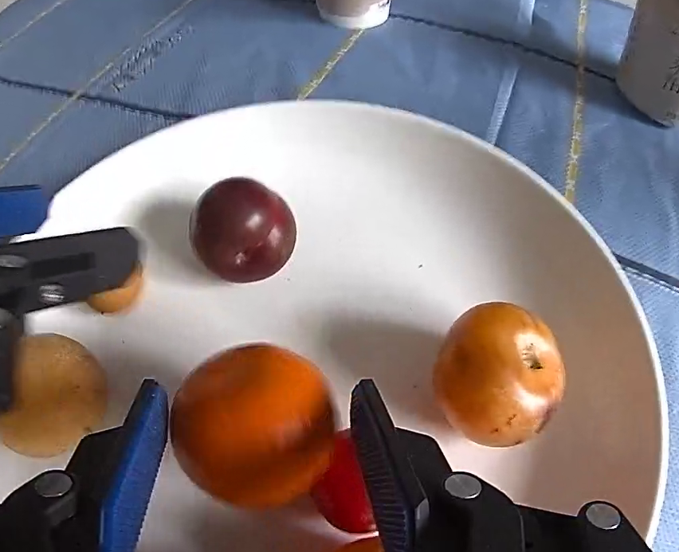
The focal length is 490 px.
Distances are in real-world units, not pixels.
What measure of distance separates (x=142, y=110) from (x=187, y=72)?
0.04 m

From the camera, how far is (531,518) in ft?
0.25

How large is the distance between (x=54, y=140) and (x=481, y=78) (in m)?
0.27

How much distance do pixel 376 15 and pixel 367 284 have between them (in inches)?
8.74

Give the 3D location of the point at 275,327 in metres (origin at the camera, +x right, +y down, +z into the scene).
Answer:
(-0.024, 0.019, 0.182)

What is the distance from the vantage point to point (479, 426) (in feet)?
0.45

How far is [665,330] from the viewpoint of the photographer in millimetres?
186

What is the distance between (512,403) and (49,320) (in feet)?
0.57

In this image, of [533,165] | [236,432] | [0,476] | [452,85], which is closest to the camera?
[236,432]

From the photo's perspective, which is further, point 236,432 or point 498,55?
point 498,55

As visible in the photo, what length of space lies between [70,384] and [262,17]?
302mm

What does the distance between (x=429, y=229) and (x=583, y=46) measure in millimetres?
239

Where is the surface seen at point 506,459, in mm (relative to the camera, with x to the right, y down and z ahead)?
(59, 62, 155)

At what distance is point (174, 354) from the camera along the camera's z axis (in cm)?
17.6

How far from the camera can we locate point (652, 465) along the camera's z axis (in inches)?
4.88

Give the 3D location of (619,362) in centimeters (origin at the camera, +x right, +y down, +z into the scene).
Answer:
(9.9, 3.0, 15.0)

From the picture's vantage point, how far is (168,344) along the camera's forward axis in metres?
0.18

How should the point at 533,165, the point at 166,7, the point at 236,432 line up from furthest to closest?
the point at 166,7, the point at 533,165, the point at 236,432

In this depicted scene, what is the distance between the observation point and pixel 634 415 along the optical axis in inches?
5.42

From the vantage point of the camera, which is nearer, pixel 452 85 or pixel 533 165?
pixel 533 165

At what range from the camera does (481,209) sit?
7.67 inches

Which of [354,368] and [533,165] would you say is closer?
[354,368]

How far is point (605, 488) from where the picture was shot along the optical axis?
0.13 m
